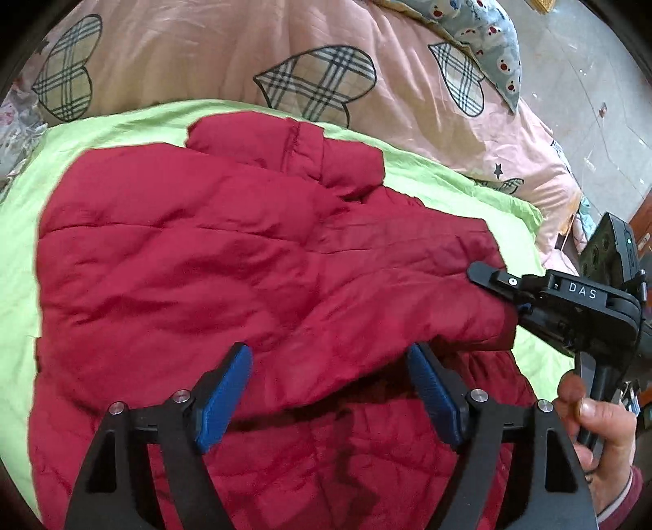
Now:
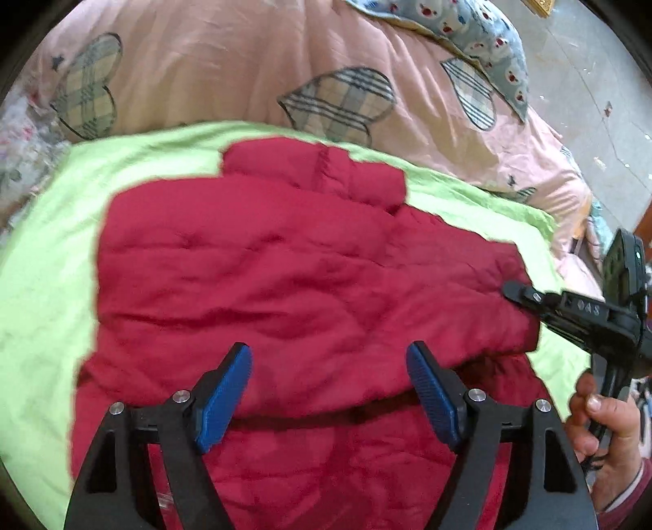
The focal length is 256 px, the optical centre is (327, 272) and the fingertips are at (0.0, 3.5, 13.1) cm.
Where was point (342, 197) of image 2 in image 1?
[311, 174]
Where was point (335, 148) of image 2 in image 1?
[308, 124]
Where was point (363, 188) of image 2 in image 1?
[337, 167]
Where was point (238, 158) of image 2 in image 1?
[204, 133]
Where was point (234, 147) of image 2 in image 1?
[201, 122]
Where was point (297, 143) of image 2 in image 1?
[267, 118]
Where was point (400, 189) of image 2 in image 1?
[377, 169]
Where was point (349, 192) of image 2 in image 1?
[320, 170]
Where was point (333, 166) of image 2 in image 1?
[304, 142]
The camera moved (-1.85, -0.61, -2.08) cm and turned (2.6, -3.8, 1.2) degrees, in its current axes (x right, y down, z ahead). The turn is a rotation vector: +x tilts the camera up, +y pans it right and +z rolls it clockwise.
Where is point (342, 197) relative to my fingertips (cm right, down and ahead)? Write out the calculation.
Same point in image 1: (311, 174)
Lens distortion: too large to triangulate
Depth by eye ≈ 29.8 cm
Right of the camera ≈ 1.8 cm
Down from the camera ≈ -9.1 cm
Offset = (right, down, depth) - fingertips = (1.8, -9.1, 29.8) - (0.0, 3.5, 13.1) = (1.8, -12.6, 16.7) cm
Would the fingertips close on that exact spot? no
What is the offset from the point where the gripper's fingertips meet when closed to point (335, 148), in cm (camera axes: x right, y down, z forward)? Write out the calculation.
Same point in image 1: (308, 124)
Lens distortion: too large to triangulate
Depth by eye ≈ 30.5 cm
Right of the camera ≈ 1.0 cm
Down from the camera ≈ -16.1 cm
Offset = (right, down, depth) - fingertips = (1.0, -16.1, 30.5) - (0.0, 3.5, 13.1) = (1.0, -19.6, 17.4) cm
Would the fingertips close on that exact spot? no
